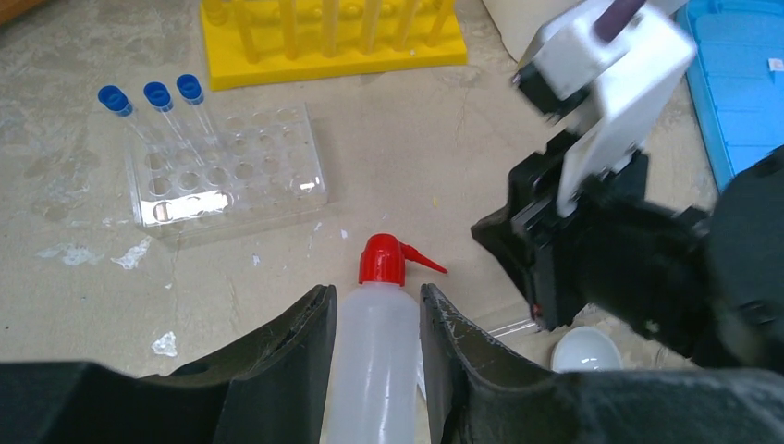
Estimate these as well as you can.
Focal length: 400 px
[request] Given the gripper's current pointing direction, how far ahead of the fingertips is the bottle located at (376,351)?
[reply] 3.1 cm
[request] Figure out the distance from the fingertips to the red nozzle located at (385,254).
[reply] 13.7 cm
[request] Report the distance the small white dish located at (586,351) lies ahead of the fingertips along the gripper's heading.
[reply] 5.9 cm
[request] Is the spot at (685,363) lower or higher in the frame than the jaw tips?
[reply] lower
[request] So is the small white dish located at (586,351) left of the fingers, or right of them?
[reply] right
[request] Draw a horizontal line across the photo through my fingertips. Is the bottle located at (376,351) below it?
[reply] yes
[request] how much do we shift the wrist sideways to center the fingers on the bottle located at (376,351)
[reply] left 0.6 cm
